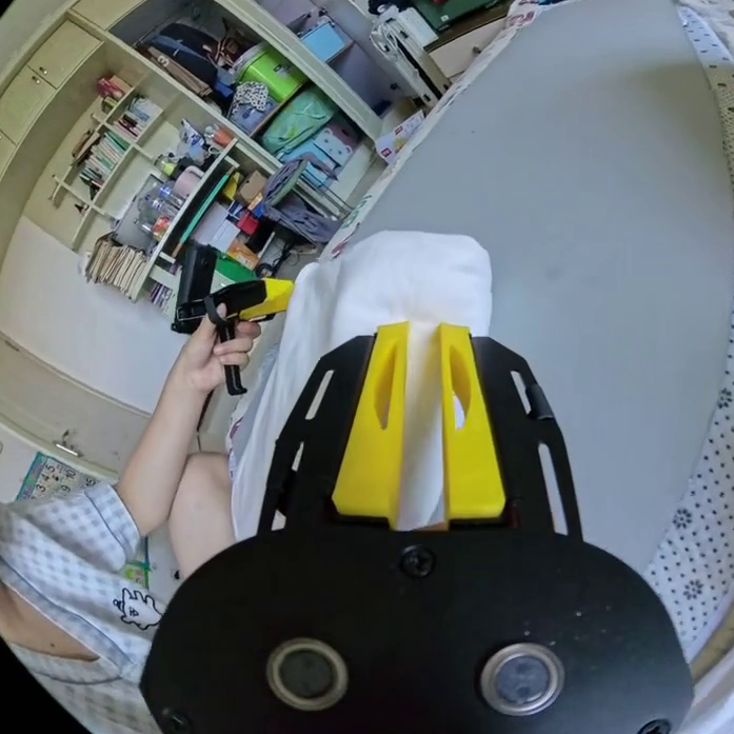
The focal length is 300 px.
**Question:** Pick the farther one: pixel <160, 345> or pixel <201, 502>. Reply in plain English.
**Answer:** Pixel <160, 345> is the more distant one.

**Question:** In this picture, how far from the camera is pixel <482, 187>? Reply in plain English.
**Answer:** Somewhere near 277 mm.

**Question:** Could you work out the distance between pixel <160, 345> and pixel <201, 502>? Reply in plain English.
**Answer:** Roughly 2513 mm.

**Question:** Let me know whether pixel <226, 146> is farther from the camera than 3000 mm. Answer yes or no.
**Answer:** no

**Question:** Work out whether pixel <599, 285> or pixel <235, 153> is the more distant one. Reply in plain English.
**Answer:** I'd go with pixel <235, 153>.

**Question:** Quick one: depth of pixel <626, 193>? Reply in plain English.
**Answer:** 146 mm or so.

